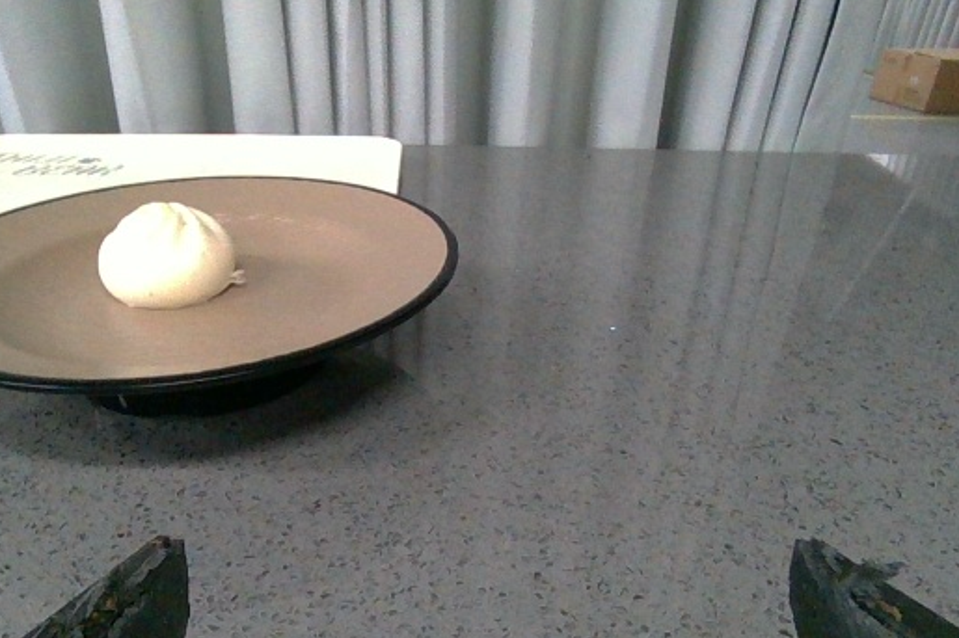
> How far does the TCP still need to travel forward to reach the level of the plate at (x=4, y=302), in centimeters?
20.9 cm.
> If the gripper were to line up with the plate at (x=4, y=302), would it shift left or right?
Left.
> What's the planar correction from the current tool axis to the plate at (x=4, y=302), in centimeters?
Left 17.9 cm, down 5.1 cm.
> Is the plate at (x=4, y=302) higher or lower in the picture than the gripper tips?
Higher.
